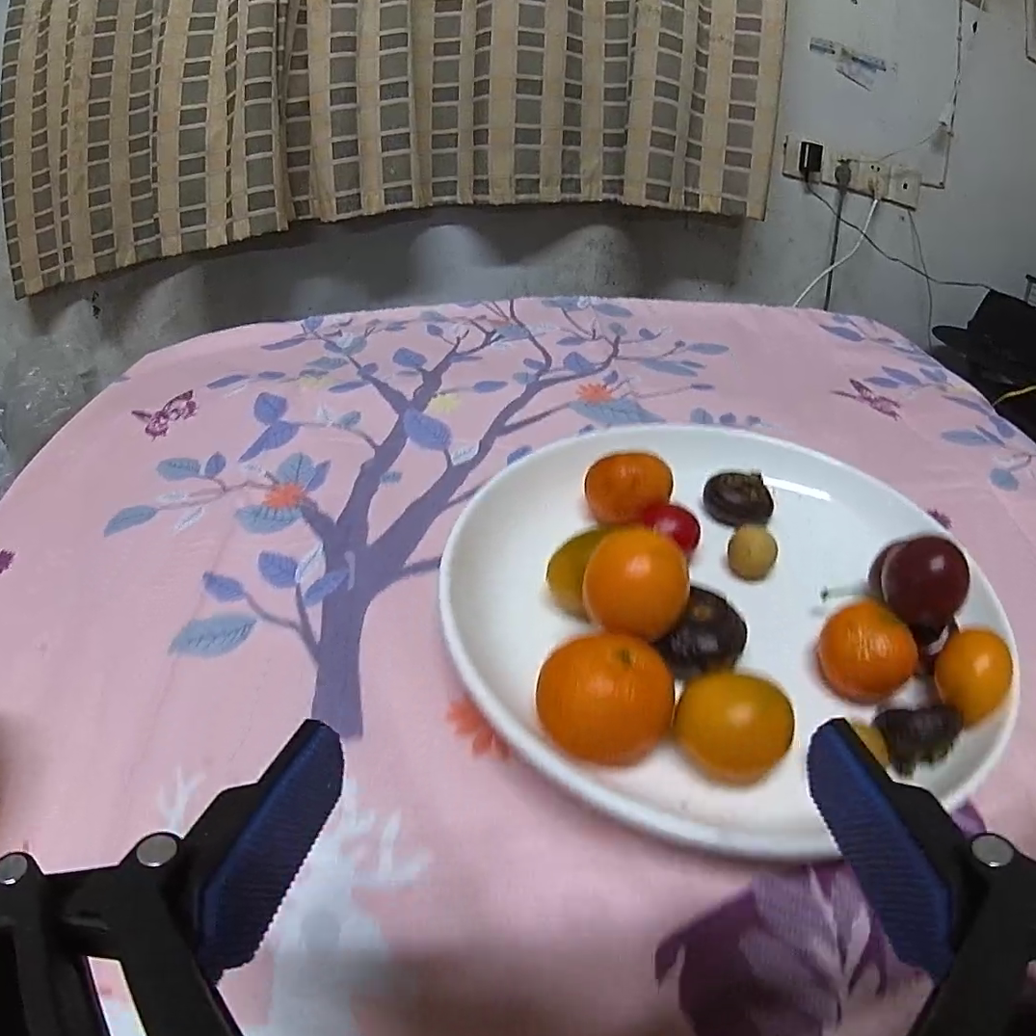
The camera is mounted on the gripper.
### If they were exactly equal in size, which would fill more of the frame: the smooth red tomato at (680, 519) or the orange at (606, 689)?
the orange

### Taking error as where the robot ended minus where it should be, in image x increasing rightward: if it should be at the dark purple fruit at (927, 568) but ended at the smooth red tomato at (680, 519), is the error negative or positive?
negative

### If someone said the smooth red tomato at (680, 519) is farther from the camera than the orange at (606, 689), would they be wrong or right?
right

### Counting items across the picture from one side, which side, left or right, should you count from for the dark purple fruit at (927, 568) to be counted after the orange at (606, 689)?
left

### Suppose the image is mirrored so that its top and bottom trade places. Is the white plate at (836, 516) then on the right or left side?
right

